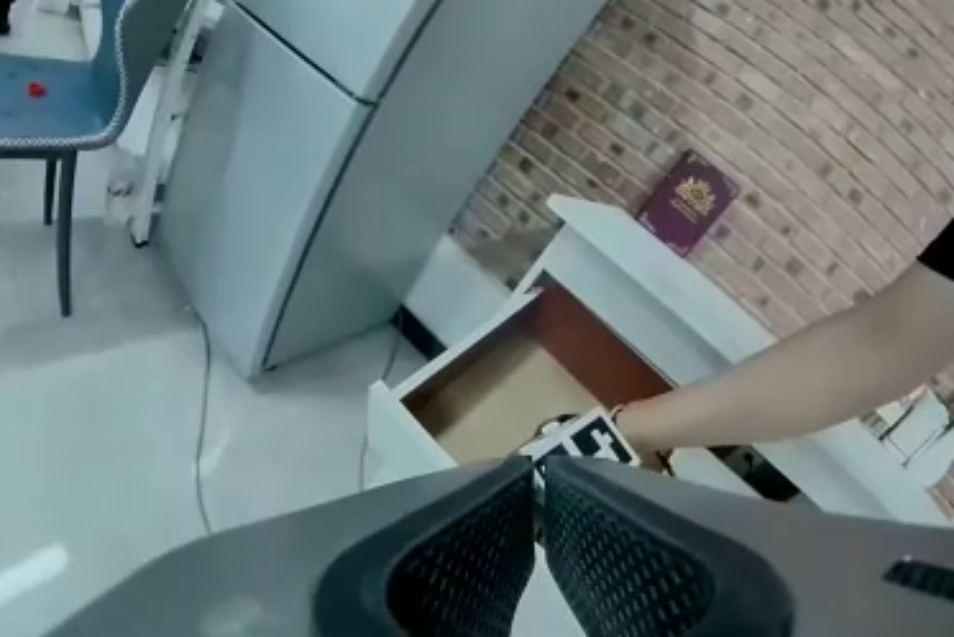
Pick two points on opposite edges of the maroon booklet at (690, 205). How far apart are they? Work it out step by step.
Actual size ≈ 15.8 cm
Endpoints: (661, 181), (712, 223)
Size in the image = √((712 − 661)² + (223 − 181)²) = 66 px
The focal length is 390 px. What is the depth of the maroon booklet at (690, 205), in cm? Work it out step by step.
Distance = focal length × actual size / size in the image = 390 × 15.8 / 66 = 93.4 cm
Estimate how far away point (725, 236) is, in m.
0.89
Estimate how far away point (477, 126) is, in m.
0.82
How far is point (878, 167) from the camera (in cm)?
73.4
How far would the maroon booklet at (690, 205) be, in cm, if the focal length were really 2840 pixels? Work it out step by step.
Distance = focal length × actual size / size in the image = 2840 × 15.8 / 66 = 679.9 cm
